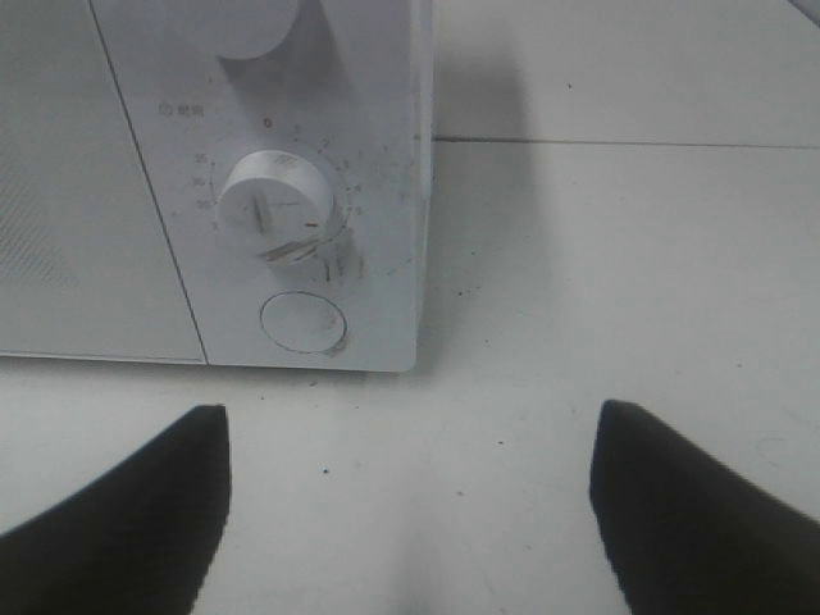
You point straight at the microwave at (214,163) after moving 0.064 metres to the left and 0.032 metres up.
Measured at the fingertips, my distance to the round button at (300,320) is 0.152 metres.
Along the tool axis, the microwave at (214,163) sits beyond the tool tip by 0.118 metres.
